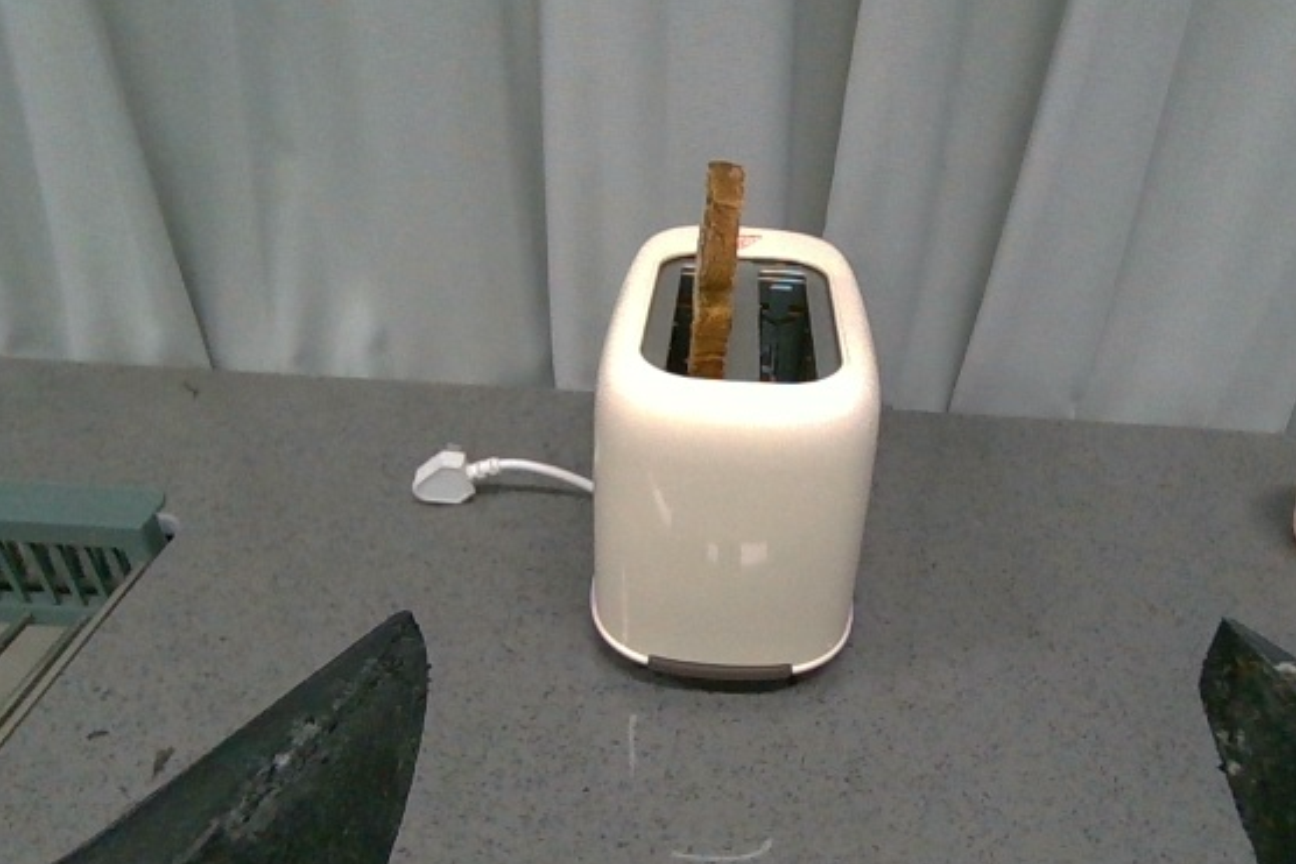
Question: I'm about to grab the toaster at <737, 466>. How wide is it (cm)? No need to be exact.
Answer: It measures about 12cm.

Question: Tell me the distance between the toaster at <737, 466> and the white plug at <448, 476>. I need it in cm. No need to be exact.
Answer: My estimate is 26cm.

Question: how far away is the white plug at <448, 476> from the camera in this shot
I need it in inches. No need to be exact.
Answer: It's roughly 23in from the lens.

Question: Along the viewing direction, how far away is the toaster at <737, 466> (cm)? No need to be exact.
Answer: Close to 39cm.

